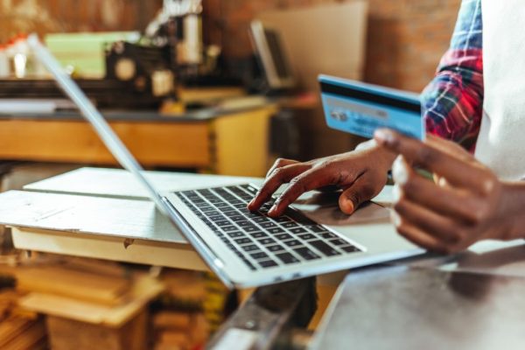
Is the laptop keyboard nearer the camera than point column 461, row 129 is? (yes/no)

Yes.

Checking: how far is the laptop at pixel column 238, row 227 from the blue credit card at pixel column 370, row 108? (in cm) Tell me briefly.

Just about 15.4 cm.

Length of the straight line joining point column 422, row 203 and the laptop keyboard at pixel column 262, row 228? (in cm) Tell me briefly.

14.7 cm or so.

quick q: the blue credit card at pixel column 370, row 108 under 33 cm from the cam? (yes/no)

No.

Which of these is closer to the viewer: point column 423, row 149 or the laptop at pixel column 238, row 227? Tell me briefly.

point column 423, row 149

